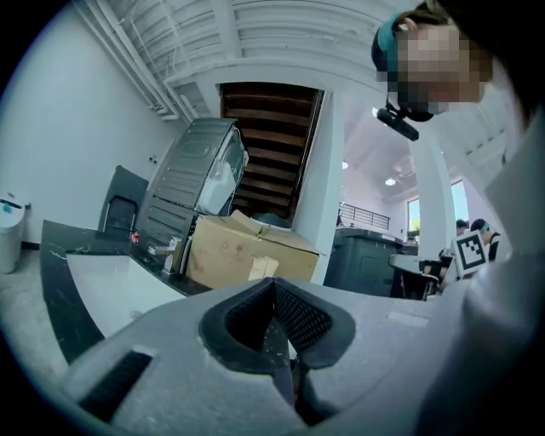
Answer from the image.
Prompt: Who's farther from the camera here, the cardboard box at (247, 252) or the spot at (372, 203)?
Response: The spot at (372, 203).

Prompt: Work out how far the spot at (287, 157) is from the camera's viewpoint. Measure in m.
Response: 1.826 metres.

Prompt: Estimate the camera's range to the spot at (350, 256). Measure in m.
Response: 0.766 metres.

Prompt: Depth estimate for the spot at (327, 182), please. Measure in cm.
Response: 76.3 centimetres.

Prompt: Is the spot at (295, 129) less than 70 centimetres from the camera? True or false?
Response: False.

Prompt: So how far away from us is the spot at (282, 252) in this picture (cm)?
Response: 44.1 centimetres.

